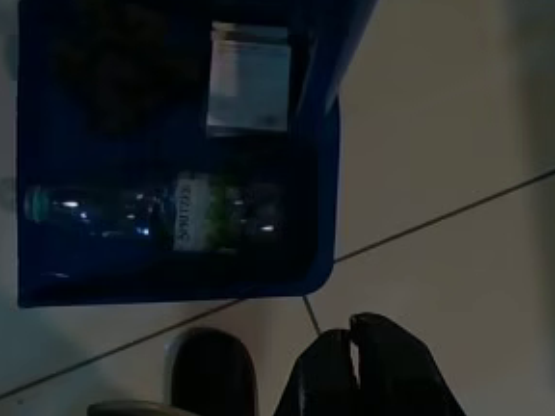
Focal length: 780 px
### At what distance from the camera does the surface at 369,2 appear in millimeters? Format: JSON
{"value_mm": 306}

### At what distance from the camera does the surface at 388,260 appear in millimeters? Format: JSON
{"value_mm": 664}

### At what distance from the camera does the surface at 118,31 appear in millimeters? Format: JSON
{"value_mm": 576}

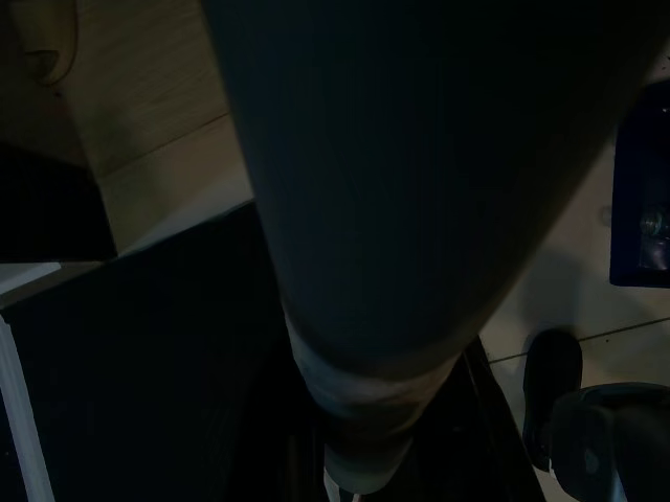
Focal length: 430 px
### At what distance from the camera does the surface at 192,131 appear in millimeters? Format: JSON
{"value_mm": 694}

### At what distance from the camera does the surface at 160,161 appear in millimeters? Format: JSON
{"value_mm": 710}

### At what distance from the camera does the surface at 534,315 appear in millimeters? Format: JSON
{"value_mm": 597}

